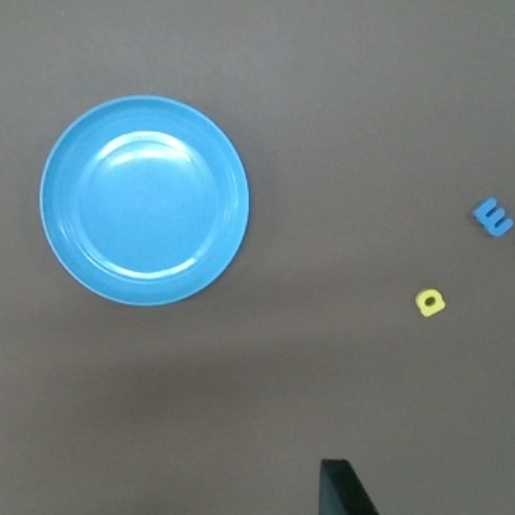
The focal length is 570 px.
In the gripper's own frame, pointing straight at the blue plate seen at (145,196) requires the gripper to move up.
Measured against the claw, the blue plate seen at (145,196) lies left.
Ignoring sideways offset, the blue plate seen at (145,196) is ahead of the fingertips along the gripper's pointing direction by 39.9 cm.
